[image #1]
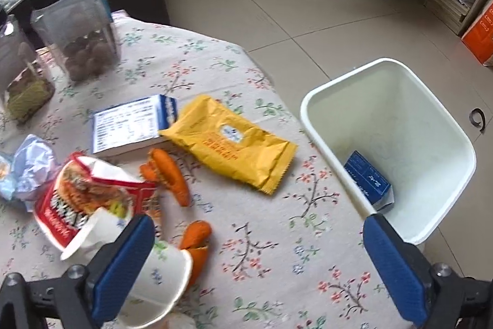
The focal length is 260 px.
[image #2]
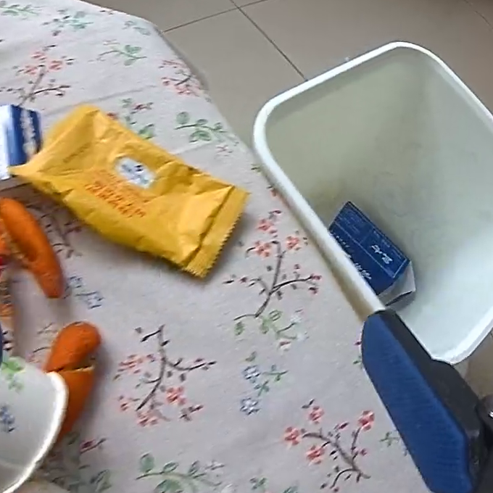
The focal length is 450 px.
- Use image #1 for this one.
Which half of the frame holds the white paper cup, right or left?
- Left.
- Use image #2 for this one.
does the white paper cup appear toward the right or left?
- Left.
